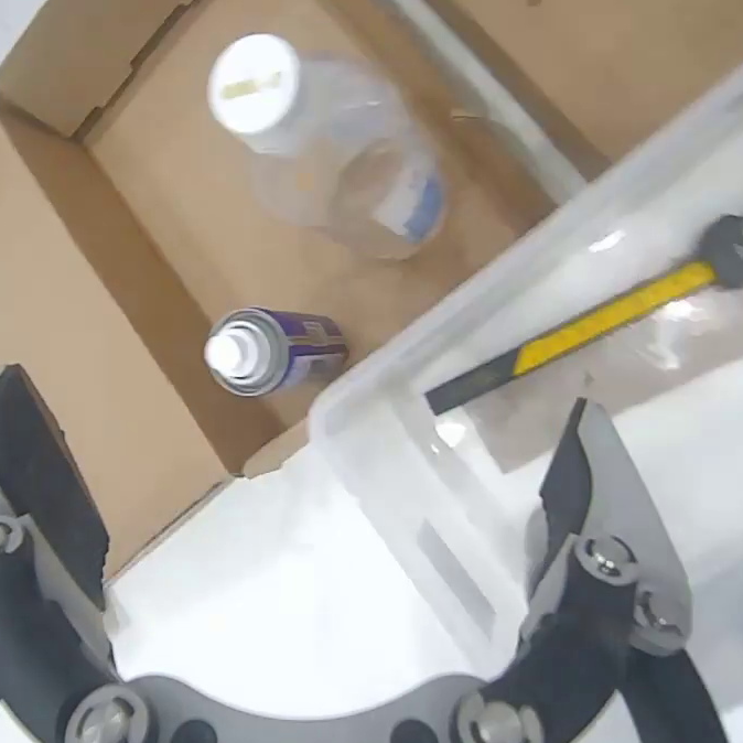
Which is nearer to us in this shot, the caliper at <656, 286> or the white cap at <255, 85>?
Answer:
Pretty sure it's the white cap.
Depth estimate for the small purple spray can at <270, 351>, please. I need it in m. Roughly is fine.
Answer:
0.26m.
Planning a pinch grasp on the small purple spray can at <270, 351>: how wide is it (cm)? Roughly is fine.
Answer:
Just about 4cm.
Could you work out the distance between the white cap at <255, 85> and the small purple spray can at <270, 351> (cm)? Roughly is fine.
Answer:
My estimate is 13cm.
